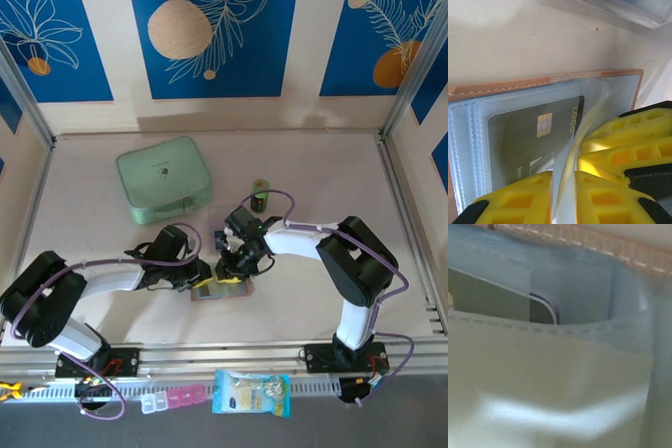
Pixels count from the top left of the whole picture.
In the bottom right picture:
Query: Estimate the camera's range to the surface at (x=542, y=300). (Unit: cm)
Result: 7.9 cm
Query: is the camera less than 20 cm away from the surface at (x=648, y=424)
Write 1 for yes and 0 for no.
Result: 1
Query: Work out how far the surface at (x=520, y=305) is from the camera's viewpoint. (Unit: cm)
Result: 8.3 cm
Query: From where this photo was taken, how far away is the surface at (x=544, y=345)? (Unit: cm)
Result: 7.1 cm
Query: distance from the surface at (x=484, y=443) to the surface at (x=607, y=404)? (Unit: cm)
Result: 2.8 cm
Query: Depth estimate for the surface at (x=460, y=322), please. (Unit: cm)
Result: 7.0 cm
